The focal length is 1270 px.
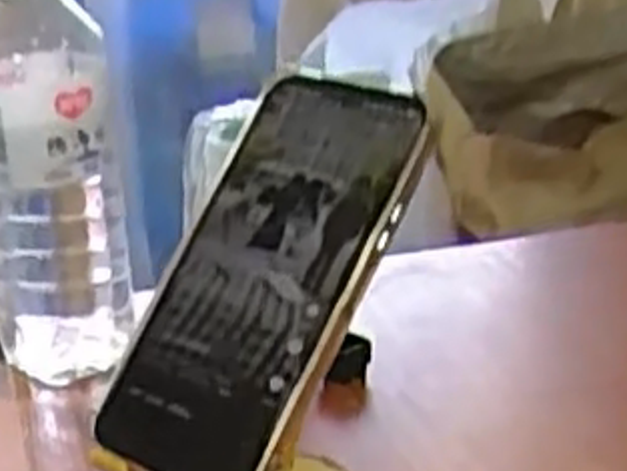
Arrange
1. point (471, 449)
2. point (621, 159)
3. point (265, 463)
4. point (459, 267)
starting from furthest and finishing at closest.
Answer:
point (621, 159) > point (459, 267) > point (471, 449) > point (265, 463)

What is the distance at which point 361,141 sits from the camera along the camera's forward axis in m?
0.485

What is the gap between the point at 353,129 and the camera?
489mm

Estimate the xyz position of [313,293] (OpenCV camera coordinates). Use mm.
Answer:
(0, 21, 452)

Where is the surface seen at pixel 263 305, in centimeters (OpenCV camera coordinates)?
(-1.8, 2.6, 46.5)

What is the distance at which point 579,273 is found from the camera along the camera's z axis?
73.6 centimetres

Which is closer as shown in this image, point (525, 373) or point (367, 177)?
point (367, 177)

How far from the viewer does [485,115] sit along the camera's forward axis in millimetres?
1124

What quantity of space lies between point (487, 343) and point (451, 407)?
7.1 centimetres

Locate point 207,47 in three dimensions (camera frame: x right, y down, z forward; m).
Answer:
(-0.171, -0.303, 2.038)

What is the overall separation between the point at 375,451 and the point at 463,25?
613 millimetres

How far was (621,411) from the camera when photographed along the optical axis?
57.9 cm

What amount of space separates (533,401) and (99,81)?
0.829ft

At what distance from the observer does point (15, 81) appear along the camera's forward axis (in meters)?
0.577

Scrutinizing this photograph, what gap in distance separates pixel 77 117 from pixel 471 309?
0.248m

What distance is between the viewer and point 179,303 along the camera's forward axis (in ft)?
1.602

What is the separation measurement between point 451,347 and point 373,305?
0.051 meters

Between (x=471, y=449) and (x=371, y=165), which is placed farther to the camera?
(x=471, y=449)

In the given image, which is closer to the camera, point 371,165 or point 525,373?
point 371,165

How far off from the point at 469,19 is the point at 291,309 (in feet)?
2.266

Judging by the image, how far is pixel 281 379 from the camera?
44.7 centimetres

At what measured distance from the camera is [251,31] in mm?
2011

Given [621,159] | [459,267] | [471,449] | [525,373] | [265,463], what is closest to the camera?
[265,463]
